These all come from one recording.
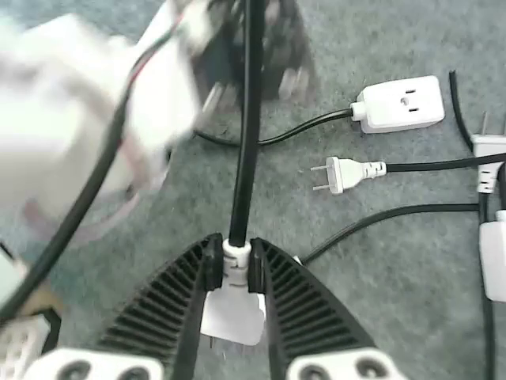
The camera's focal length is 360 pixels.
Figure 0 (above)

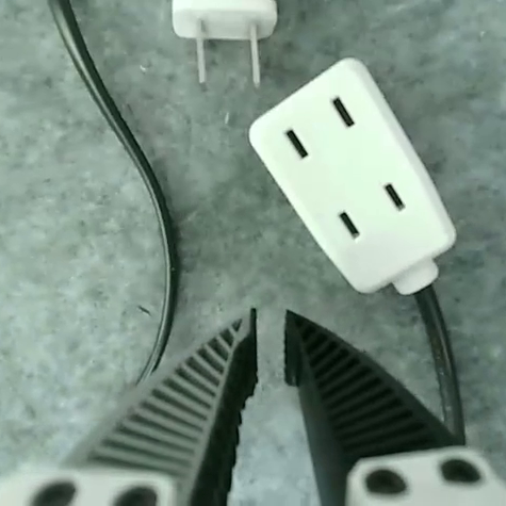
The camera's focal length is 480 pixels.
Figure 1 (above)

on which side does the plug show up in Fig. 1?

right

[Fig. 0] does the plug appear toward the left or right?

right

